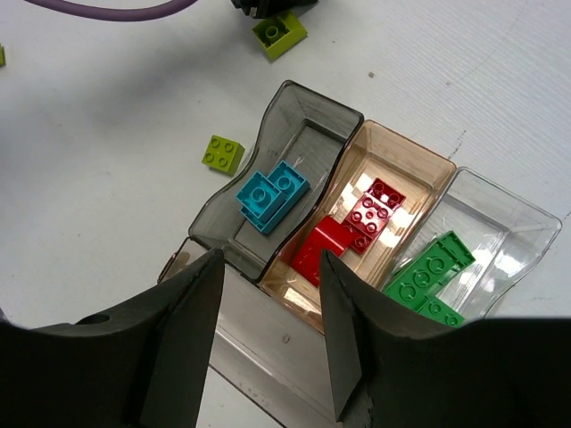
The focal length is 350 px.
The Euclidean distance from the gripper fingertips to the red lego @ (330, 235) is 6 inches.
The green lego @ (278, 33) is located 12 inches from the end effector's fingertips.
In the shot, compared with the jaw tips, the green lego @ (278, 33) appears higher.
